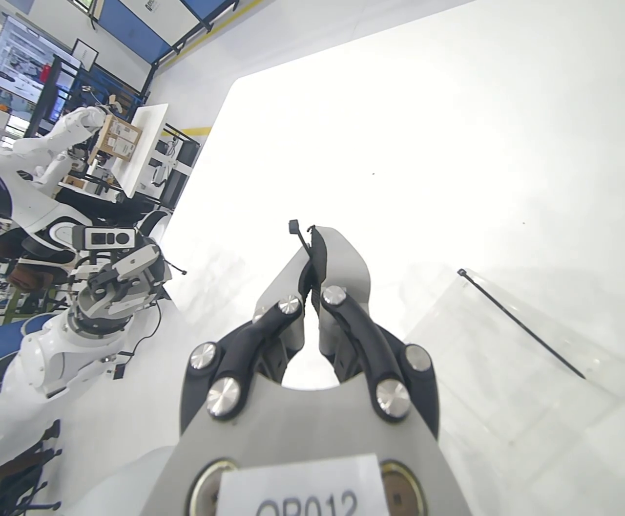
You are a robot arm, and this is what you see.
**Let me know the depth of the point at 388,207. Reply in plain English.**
Along the camera's viewing axis, the point at 388,207 is 0.8 feet out.

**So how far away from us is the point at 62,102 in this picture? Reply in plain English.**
Looking through the camera, the point at 62,102 is about 10.3 feet away.

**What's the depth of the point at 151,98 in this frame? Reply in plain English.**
Relative to the camera, the point at 151,98 sits at a depth of 12.6 feet.

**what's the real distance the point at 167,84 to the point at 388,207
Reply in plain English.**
From the point at 167,84 to the point at 388,207 it is 15.6 feet.

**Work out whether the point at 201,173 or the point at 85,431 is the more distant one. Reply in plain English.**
Out of the point at 201,173 and the point at 85,431, the one further from the camera is the point at 85,431.

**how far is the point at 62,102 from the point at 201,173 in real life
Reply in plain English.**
Measured in 3D, the distance from the point at 201,173 to the point at 62,102 is 15.4 feet.

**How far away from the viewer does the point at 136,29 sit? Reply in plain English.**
The distance between the lens and the point at 136,29 is 10.7 feet.

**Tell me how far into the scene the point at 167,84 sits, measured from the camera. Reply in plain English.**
The estimated depth of the point at 167,84 from the camera is 11.3 feet.

